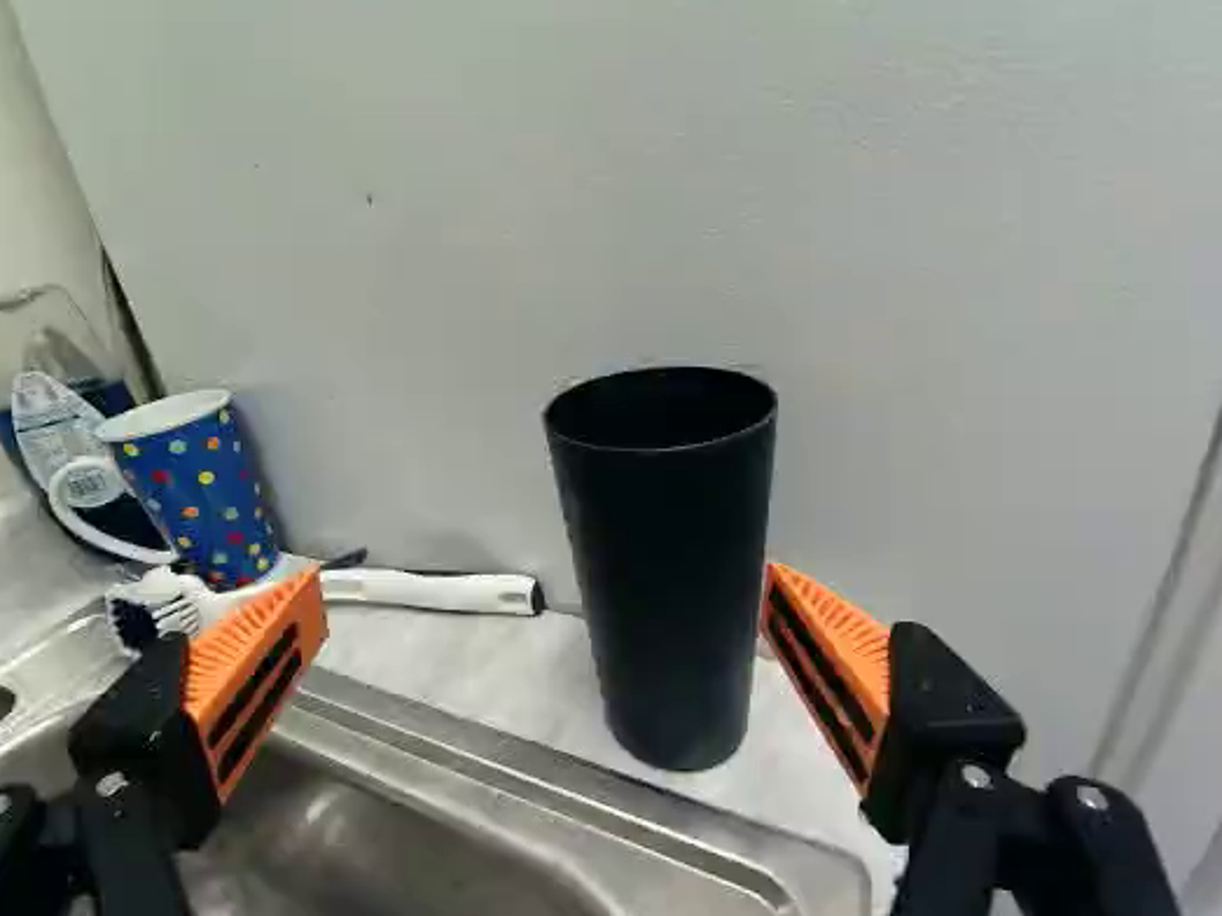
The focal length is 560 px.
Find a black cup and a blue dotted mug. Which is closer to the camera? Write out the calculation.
Black cup: at (699, 489), depth ≈ 18.4 cm
Blue dotted mug: at (181, 456), depth ≈ 37.8 cm
Comparison: 18.4 < 37.8
Closer to the camera: black cup
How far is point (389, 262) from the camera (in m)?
0.311
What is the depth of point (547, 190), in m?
0.254
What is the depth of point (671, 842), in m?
0.230
